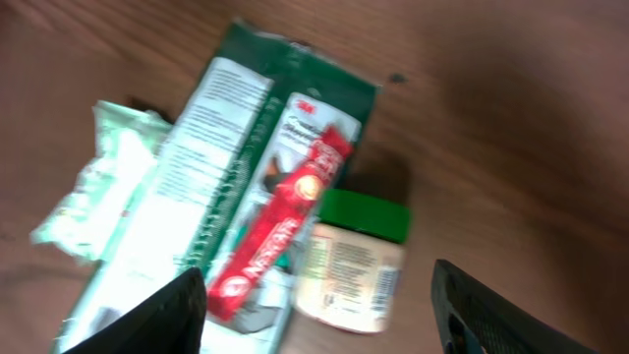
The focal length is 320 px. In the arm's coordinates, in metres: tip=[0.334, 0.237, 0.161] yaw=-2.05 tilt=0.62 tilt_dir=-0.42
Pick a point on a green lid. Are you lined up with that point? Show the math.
Green lid: pixel (365, 215)
Spot straight below the gripper: (319, 264)
Error right in the picture ≈ 0.029 m
Error up in the picture ≈ 0.030 m
Picture right, in the arm's axes = (cos(yaw), sin(yaw)) = (cos(-2.05), sin(-2.05)) = (-0.461, -0.887)
Picture up, in the arm's axes = (-sin(yaw), cos(yaw)) = (0.887, -0.461)
Move = error right × picture right + error up × picture up = 0.029 × (-0.461, -0.887) + 0.030 × (0.887, -0.461) = (0.013, -0.040) m
New position = tip + move = (0.334, 0.237) + (0.013, -0.040) = (0.347, 0.197) m
Distance to move = √(0.013² + (-0.040)²) = 0.042 m
Lined up (within 0.02 m)? 0.042 ≥ 0.02, so no
